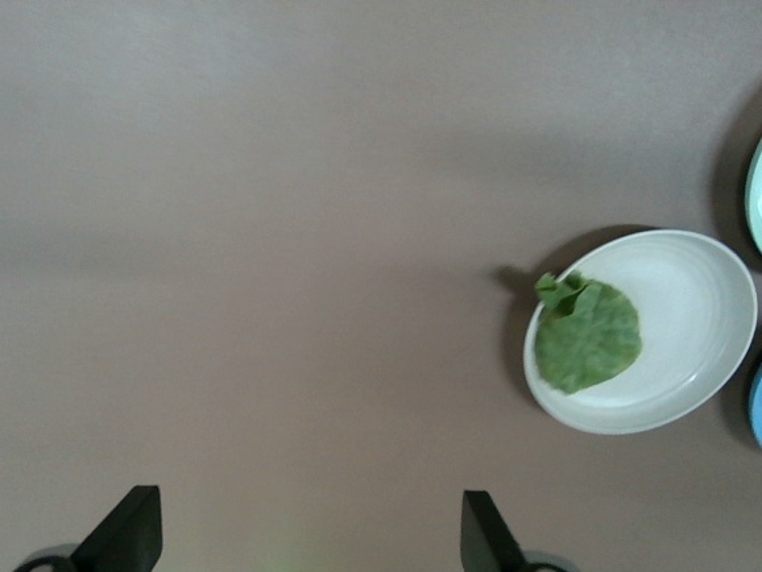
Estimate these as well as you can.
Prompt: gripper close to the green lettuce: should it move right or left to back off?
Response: left

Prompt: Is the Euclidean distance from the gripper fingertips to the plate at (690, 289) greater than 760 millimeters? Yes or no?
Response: no

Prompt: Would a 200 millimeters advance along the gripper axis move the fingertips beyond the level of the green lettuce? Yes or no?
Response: no

